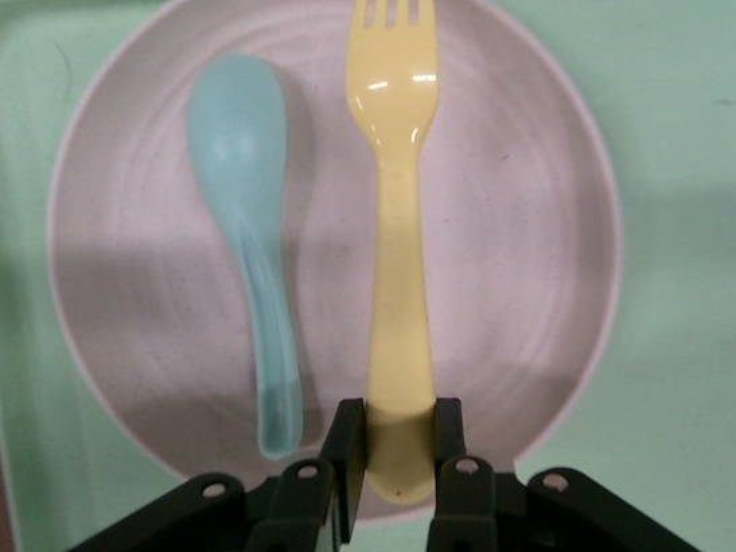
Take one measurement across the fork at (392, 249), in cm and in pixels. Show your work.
Physical size ≈ 13.1 cm
Opposite edges: (392, 24), (392, 501)
Apparent size = 501 - 24 = 477 px
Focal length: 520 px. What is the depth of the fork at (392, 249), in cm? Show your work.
Depth = focal length * physical size / apparent size = 520 * 13.1 / 477 = 14.3 cm
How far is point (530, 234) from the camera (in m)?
0.199
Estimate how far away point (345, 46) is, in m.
0.187
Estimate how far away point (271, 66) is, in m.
0.188
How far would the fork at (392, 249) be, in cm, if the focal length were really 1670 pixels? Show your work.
Depth = focal length * physical size / apparent size = 1670 * 13.1 / 477 = 45.9 cm
